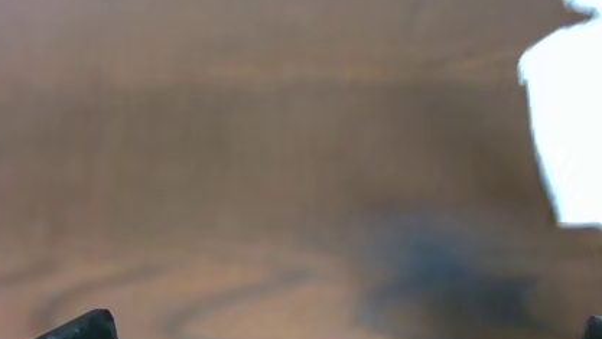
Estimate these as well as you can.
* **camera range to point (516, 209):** 33.9 centimetres
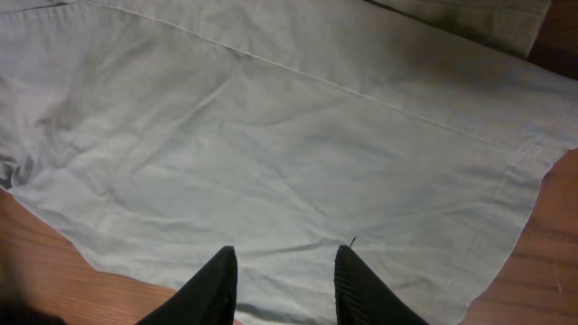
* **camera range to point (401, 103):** 18.9 centimetres
